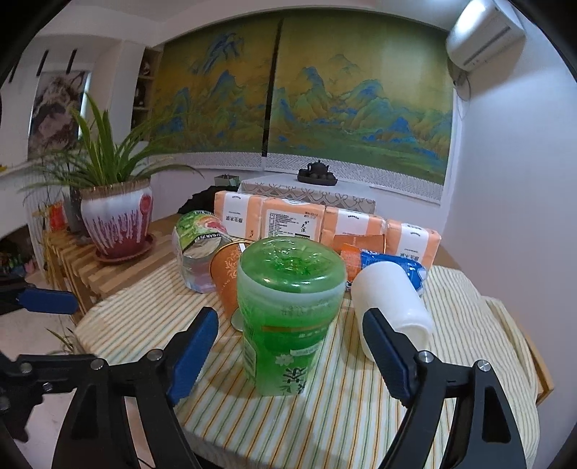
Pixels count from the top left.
Range to the surface at x=408, y=351?
7.3 cm

the depth at the surface at x=398, y=378?
6.5 cm

What distance separates the surface at x=224, y=95 from the camera?
159.2 cm

Which is nearer in depth, the surface at x=415, y=165 or the surface at x=277, y=224?
The surface at x=277, y=224

